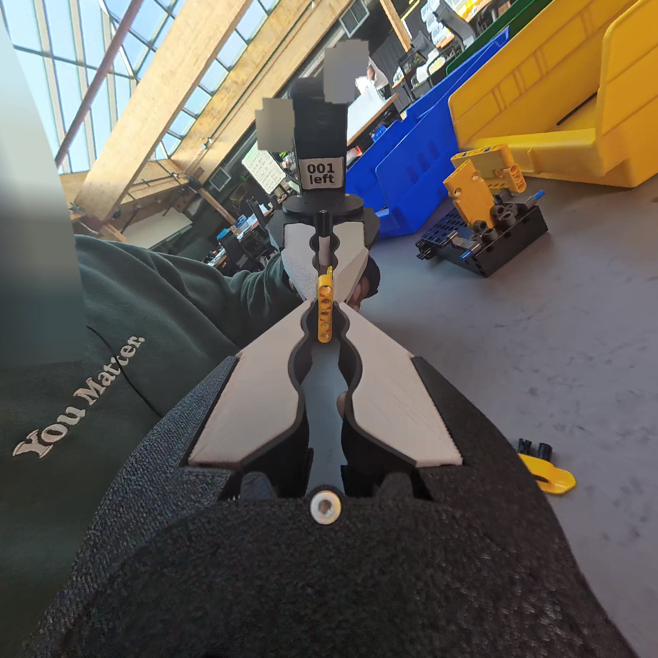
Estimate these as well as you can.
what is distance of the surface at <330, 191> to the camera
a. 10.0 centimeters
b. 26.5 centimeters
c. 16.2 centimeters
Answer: b.
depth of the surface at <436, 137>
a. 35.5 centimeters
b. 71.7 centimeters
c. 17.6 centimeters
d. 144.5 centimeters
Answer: a.
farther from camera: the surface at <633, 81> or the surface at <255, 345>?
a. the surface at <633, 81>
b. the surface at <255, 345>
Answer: a.
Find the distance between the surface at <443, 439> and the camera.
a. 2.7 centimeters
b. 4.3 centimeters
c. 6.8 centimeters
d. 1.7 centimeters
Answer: c.
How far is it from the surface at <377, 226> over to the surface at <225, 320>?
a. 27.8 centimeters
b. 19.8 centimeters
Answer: a.
